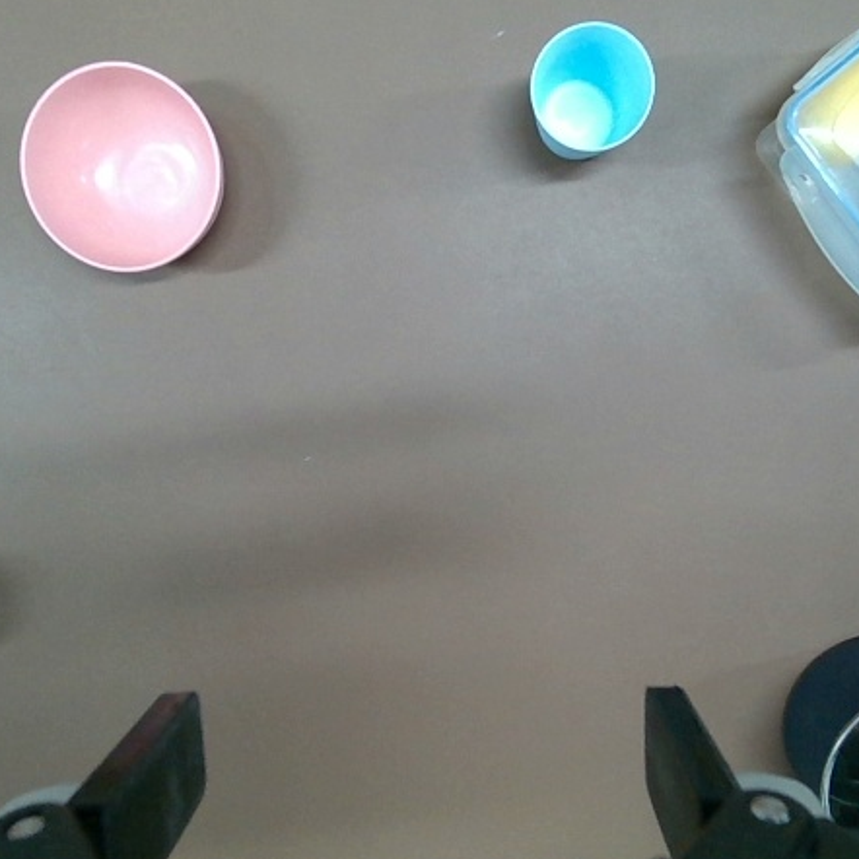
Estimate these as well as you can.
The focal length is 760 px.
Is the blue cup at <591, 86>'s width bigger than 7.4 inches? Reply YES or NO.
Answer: NO.
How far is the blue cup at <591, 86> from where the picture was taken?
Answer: Its depth is about 53.3 centimetres.
